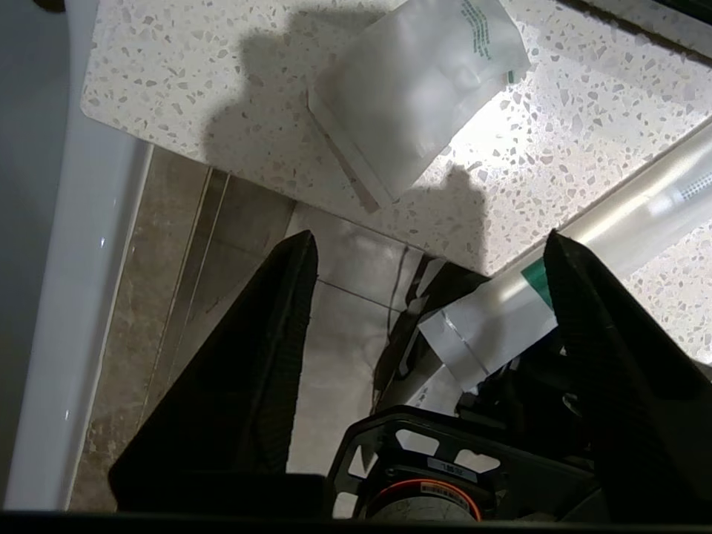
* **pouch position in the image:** <414, 97>
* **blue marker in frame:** No.
